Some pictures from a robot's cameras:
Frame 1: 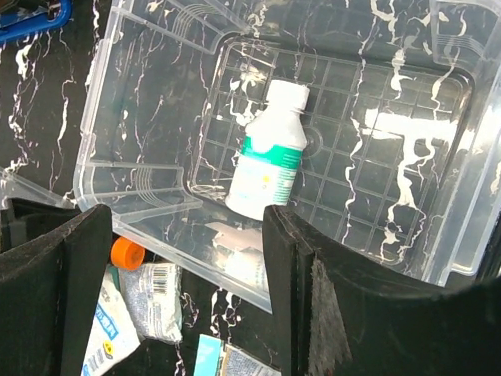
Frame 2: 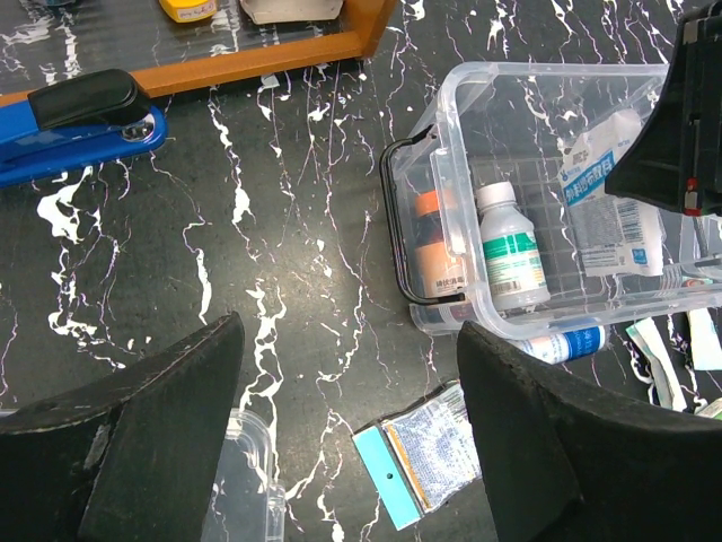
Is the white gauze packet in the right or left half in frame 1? left
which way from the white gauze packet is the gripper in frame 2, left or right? left
